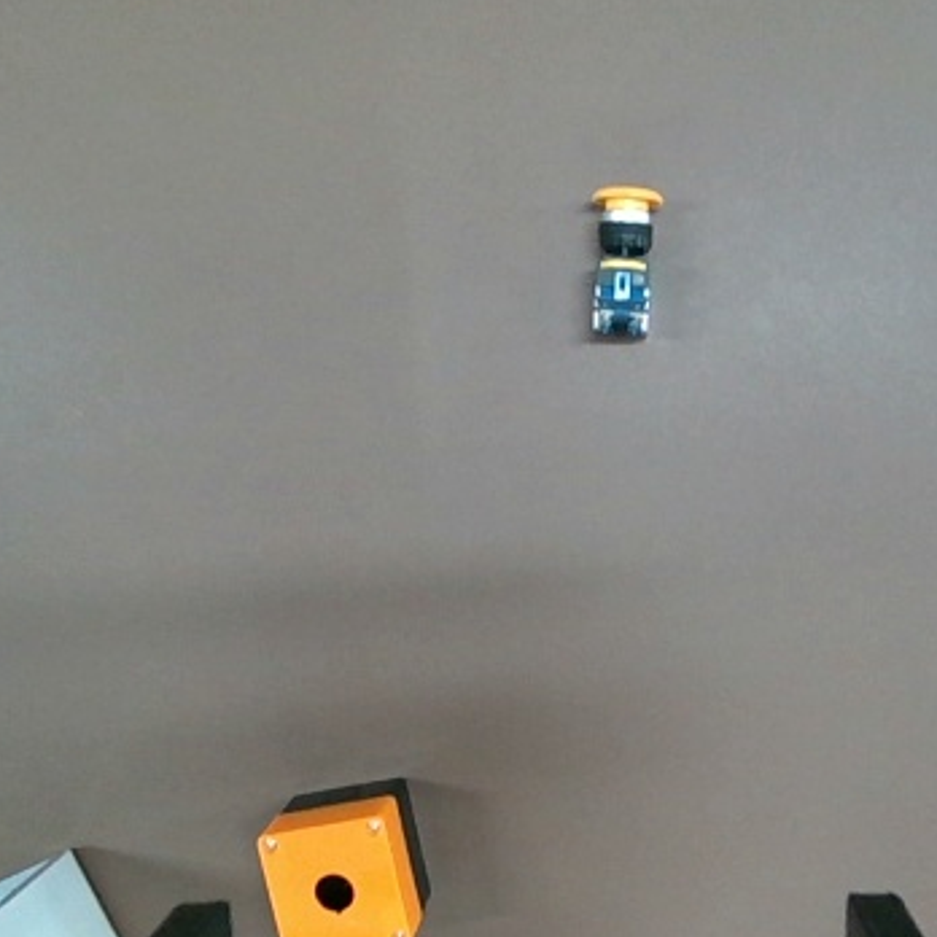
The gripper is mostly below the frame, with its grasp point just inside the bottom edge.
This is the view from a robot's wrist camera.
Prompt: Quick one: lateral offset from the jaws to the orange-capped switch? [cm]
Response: Left: 13.1 cm.

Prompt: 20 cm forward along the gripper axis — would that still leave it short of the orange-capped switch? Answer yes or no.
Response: Yes.

